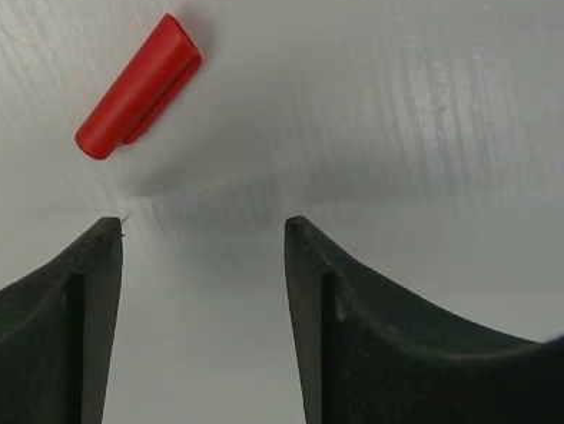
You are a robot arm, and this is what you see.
**Question:** To get my fingers lined up with the red cap, which way and how far do I move sideways? Give it in millimetres. Roughly is fine. Answer in a sentence.
**Answer:** The TCP must translate sideways to align with the red cap, by 9 mm left.

**Question:** What's the approach-axis offset to the red cap from the fingertips? Give it in millimetres. Roughly is fine. Answer in a sentence.
**Answer:** The forward distance from the fingertips along the gripper's axis to the red cap is 23 mm.

